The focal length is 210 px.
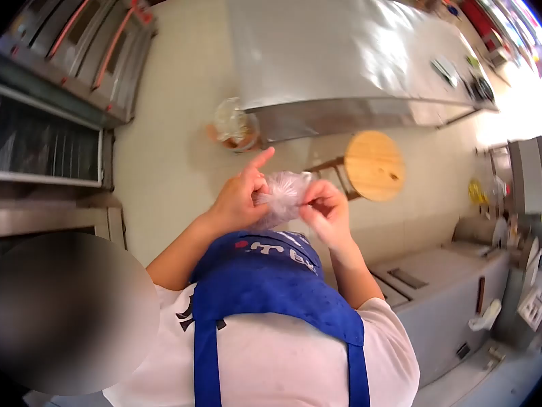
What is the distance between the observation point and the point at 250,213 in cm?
32.2

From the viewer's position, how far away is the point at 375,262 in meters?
1.31

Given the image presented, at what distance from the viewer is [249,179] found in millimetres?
305

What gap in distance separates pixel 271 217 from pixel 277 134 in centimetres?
93.4

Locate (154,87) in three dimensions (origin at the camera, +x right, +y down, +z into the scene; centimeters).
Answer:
(-133.4, -131.6, 182.8)

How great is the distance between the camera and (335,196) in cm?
30.1

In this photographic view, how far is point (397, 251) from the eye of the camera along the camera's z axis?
124.2 cm

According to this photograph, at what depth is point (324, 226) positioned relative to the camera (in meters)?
0.29

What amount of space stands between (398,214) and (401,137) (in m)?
0.55

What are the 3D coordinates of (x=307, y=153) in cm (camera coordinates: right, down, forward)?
(25.0, -34.2, 137.0)

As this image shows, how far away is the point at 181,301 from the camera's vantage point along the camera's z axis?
0.22 meters

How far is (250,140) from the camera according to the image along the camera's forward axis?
1173 mm

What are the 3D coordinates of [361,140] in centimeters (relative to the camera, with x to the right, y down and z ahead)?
(35.2, -24.4, 73.1)

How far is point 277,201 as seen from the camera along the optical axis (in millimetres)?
336
